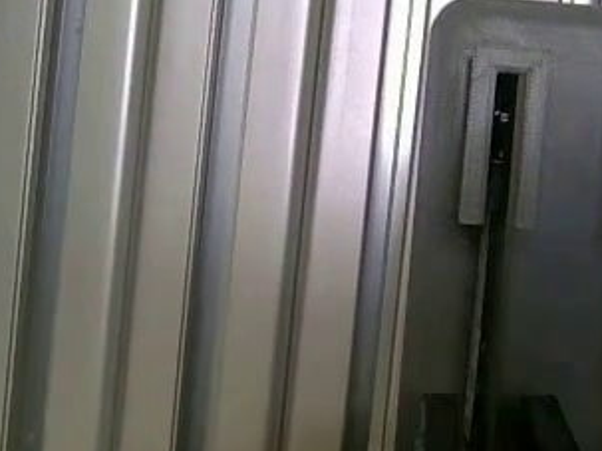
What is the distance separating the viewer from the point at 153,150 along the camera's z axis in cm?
19.3

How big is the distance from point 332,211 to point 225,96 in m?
0.038

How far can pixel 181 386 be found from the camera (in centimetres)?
19.5

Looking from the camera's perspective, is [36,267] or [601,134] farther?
[36,267]

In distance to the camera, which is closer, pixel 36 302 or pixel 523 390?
pixel 523 390

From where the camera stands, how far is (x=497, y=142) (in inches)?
6.06

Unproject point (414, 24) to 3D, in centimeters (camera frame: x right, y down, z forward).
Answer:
(2.7, -4.7, 18.0)

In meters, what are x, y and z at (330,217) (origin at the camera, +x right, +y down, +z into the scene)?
(0.007, -0.002, 0.186)

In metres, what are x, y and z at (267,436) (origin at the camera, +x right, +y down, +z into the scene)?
(-0.007, 0.050, 0.192)

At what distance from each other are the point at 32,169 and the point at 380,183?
0.083m

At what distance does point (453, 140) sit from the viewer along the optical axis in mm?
171

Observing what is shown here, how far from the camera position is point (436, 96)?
172mm

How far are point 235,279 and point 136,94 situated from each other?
5.0 cm

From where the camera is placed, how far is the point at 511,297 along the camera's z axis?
17.1 cm

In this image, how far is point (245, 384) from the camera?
0.629 ft

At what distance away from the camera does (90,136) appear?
0.637 feet

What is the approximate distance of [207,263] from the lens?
193 millimetres

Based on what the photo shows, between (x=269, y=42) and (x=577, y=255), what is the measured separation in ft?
0.285

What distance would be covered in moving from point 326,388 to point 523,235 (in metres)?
0.059

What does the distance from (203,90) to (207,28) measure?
15mm

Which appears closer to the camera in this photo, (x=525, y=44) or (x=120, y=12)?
(x=525, y=44)
